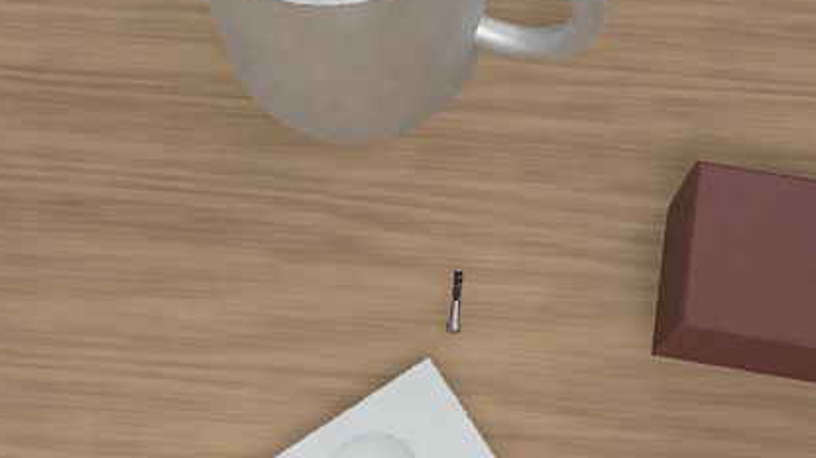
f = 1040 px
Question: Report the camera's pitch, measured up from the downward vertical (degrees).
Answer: Approx. 19°.

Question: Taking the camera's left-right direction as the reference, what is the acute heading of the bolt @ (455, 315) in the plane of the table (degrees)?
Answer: Approx. 84°.

